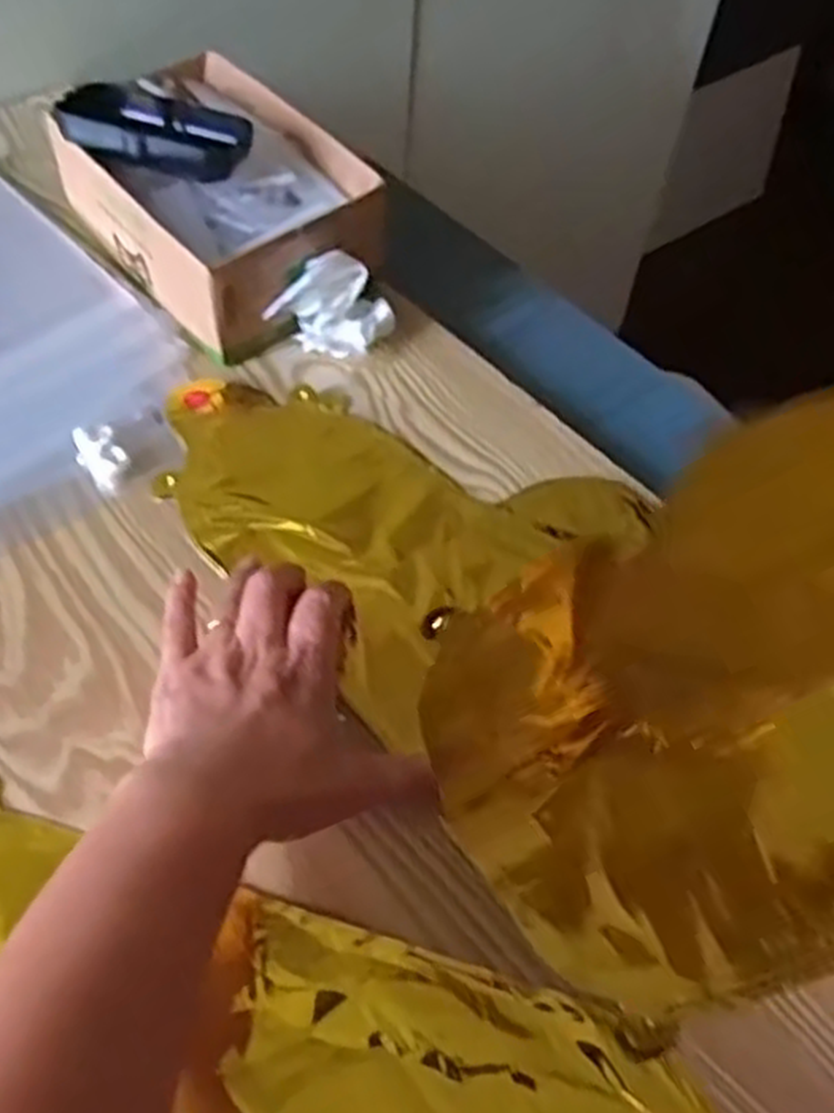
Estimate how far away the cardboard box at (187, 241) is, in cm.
58.0
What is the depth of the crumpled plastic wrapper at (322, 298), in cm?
54.6
